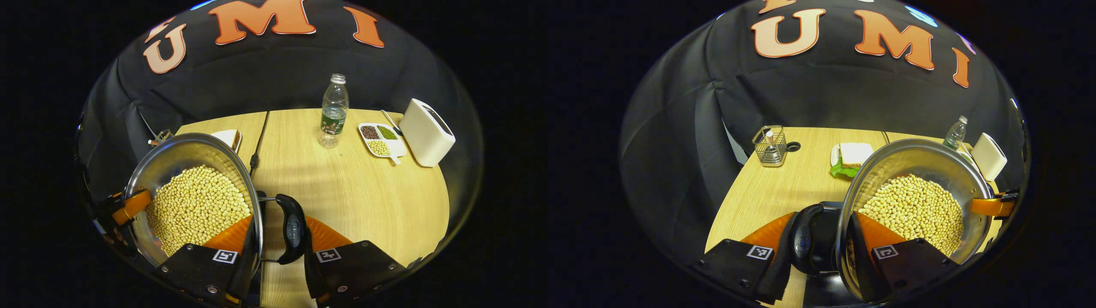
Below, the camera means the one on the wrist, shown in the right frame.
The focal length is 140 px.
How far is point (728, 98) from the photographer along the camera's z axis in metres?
0.518

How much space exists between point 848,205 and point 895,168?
120 millimetres

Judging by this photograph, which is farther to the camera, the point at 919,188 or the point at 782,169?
the point at 782,169

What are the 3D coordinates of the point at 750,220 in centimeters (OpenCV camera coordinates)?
(-19.0, 19.5, 28.5)

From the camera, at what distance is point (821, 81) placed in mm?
456

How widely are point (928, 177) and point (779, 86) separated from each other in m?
0.615

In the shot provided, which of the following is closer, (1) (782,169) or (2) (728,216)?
(2) (728,216)

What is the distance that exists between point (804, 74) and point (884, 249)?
1.916 ft

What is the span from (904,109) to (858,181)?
52.2cm

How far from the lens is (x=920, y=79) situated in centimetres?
33.0

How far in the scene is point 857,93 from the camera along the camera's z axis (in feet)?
1.500

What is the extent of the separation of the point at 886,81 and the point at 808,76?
29.9 cm

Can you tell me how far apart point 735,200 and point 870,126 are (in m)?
0.626

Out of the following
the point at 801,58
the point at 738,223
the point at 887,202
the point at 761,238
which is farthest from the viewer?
the point at 801,58

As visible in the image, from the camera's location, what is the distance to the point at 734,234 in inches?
9.65

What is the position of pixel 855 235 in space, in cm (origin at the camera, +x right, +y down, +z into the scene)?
(2.8, 7.6, 9.2)

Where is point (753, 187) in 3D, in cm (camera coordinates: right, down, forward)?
(-21.2, 11.5, 37.2)

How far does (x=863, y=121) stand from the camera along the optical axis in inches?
22.27

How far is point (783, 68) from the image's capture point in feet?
1.384

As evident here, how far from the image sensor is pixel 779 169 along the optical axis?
0.438 meters

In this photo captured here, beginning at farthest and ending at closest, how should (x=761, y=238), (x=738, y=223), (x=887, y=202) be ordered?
(x=738, y=223), (x=887, y=202), (x=761, y=238)

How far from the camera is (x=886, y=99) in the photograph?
0.451 metres

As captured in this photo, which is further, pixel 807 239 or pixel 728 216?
pixel 728 216
